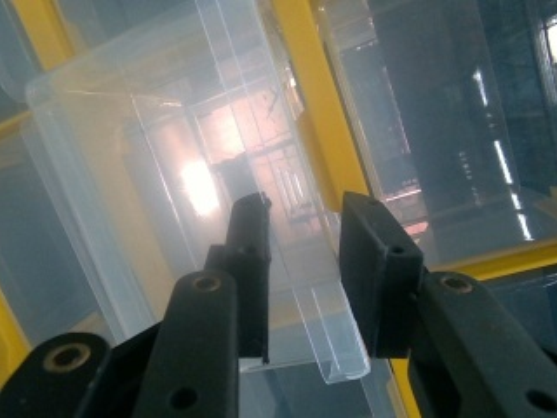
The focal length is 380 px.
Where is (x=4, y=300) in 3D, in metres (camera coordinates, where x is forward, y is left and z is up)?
(0.190, 0.141, -0.047)

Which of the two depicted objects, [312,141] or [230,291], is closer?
[230,291]

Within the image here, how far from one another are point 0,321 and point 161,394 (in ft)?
0.624

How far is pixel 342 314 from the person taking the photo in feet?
0.339

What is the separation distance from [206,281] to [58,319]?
0.514 ft

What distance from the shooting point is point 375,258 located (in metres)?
0.079

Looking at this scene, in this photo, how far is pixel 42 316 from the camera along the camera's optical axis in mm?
189

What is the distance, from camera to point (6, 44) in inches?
5.78

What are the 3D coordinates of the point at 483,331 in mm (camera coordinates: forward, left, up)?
(60, -32, -19)

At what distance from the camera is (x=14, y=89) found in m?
0.149

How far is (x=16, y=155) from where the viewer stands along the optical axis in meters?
0.167

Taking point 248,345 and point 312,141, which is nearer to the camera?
point 248,345

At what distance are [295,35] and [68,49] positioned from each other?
0.091 m

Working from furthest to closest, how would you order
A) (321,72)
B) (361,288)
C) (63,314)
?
(63,314)
(321,72)
(361,288)

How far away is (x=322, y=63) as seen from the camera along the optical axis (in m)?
0.135

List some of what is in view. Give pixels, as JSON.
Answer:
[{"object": "clear drawer", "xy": [154, 175]}]

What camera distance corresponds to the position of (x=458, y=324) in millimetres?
61
